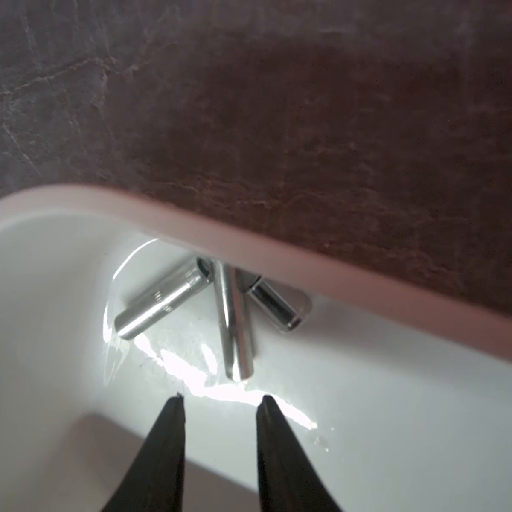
Of the two ends of the x-interval covering the short socket at pixel <273, 305> and the thick long socket at pixel <162, 301>, which, left or right, is set by the thick long socket at pixel <162, 301>?
left
If this photo were rotated 180 degrees, would the thick long socket at pixel <162, 301> end up left of centre?
no
